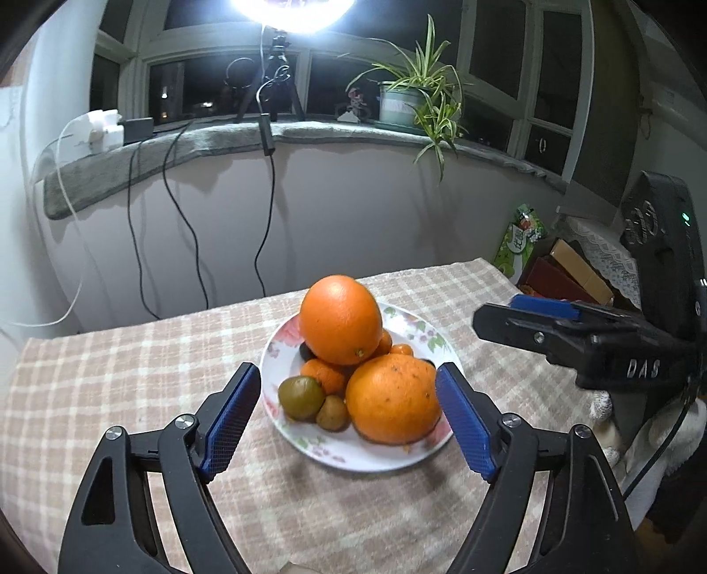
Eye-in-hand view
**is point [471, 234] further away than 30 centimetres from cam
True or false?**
true

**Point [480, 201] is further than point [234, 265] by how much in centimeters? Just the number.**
17.2

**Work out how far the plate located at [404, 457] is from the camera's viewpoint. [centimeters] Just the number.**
16.3

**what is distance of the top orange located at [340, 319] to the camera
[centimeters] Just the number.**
19.1

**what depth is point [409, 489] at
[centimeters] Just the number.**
16.5

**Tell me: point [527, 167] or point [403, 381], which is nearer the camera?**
point [403, 381]

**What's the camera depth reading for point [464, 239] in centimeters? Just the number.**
70.8

